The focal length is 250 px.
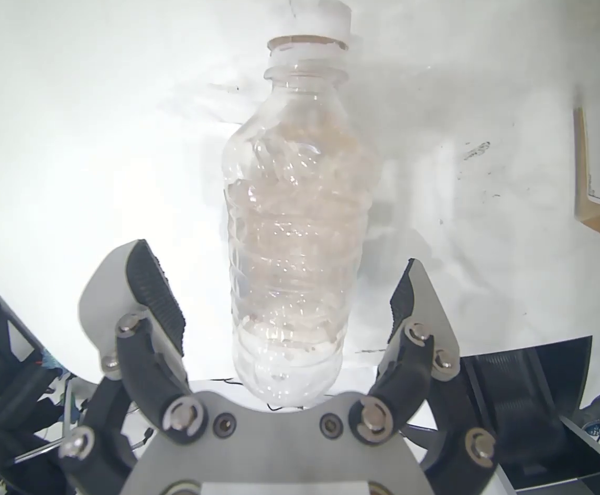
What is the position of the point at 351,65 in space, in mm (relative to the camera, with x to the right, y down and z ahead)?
(24, -85, 116)

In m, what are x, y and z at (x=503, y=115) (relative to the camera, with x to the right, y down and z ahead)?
(0.097, -0.063, 0.119)

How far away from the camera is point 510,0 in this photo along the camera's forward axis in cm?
9.8

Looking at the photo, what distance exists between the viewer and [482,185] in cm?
13.5

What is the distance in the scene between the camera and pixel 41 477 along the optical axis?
0.81m

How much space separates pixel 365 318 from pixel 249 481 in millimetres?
142

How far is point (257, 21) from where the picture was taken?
0.362ft

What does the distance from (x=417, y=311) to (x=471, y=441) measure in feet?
0.14

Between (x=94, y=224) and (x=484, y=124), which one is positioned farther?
(x=94, y=224)

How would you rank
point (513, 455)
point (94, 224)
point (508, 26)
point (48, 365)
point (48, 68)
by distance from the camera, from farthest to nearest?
point (48, 365) > point (513, 455) > point (94, 224) > point (48, 68) > point (508, 26)

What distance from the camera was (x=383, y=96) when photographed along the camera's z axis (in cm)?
12.1

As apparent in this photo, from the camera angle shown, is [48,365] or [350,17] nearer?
[350,17]

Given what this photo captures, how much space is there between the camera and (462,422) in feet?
0.24

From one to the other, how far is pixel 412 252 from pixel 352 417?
0.12 m

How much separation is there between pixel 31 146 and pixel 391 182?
0.23 m

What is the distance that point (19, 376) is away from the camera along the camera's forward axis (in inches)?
42.15

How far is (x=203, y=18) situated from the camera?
0.11 metres

